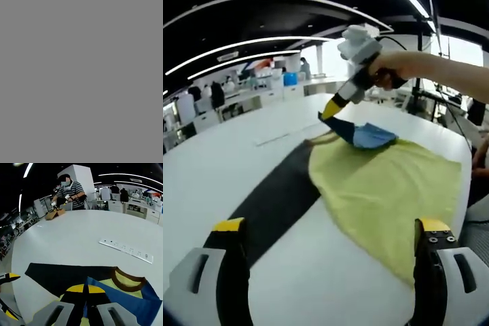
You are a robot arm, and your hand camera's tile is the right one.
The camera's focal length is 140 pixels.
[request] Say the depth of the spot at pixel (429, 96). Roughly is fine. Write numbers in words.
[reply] sixty-one centimetres
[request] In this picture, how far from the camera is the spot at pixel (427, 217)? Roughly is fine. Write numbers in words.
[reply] twenty centimetres
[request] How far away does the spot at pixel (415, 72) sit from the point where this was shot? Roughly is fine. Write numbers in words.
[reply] nineteen centimetres
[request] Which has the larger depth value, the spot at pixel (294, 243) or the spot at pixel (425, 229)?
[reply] the spot at pixel (294, 243)
